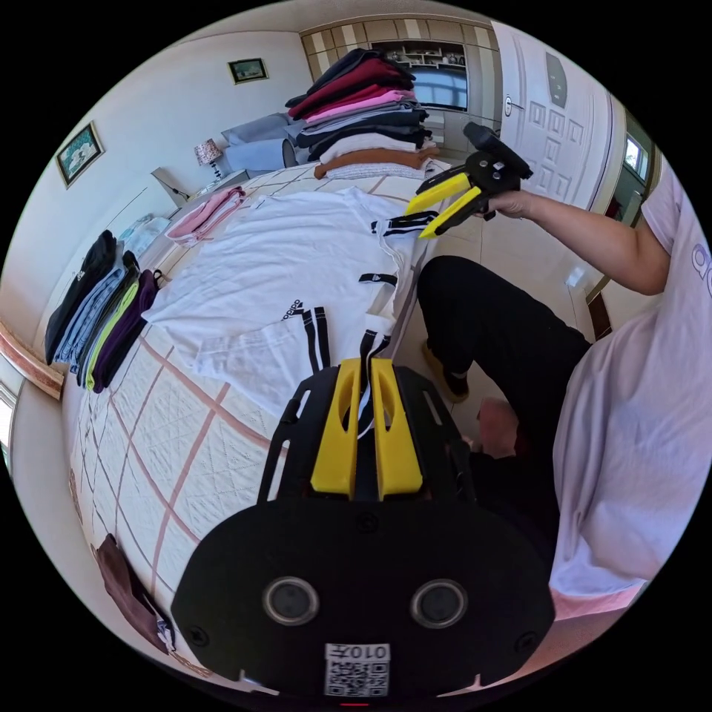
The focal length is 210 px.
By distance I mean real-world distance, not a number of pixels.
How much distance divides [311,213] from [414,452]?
0.51 metres

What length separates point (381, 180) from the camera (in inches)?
17.06

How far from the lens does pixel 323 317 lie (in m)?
0.26

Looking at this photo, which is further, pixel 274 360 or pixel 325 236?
pixel 325 236

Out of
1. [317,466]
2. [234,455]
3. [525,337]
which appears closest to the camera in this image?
[317,466]

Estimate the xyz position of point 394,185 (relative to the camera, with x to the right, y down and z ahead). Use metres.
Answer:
(0.091, -0.452, 0.413)

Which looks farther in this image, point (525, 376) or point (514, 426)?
point (514, 426)

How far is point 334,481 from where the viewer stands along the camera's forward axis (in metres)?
0.06

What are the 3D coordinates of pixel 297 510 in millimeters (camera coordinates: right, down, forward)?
(-18, 42, 48)

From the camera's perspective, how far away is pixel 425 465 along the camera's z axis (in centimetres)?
6.5

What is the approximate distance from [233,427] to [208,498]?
4.04 inches

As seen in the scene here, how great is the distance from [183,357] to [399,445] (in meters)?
0.37

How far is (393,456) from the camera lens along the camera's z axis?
2.74 inches

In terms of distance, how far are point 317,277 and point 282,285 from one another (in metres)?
0.06

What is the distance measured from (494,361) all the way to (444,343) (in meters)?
0.14

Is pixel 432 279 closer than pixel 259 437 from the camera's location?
No

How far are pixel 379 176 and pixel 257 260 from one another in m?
0.43

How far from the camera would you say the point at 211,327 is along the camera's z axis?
0.29 m

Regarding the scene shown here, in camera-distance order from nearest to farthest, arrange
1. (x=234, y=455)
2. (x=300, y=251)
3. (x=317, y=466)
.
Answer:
(x=317, y=466)
(x=234, y=455)
(x=300, y=251)

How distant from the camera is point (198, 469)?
0.20m

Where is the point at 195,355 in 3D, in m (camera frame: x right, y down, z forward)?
(-0.260, -0.011, 0.270)

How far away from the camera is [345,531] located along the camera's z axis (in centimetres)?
4.4

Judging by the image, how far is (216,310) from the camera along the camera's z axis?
0.30 m
